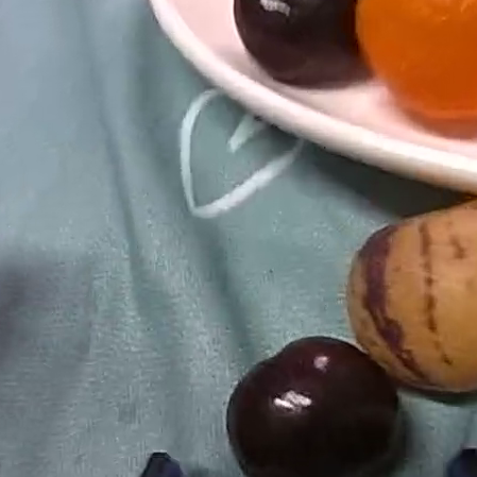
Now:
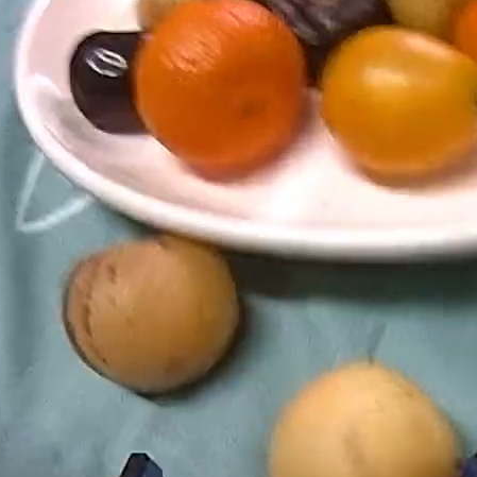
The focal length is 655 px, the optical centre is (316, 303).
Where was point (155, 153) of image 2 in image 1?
[368, 108]
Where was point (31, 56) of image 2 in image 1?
[173, 3]
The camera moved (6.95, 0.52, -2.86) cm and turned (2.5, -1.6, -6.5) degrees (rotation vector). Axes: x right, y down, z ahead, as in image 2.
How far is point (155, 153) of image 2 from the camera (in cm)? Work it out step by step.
In image 1: (368, 108)
Lens distortion: too large to triangulate
Depth by eye ≈ 18.8 cm
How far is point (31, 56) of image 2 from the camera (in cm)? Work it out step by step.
In image 1: (173, 3)
Lens distortion: too large to triangulate
Depth by eye ≈ 19.1 cm
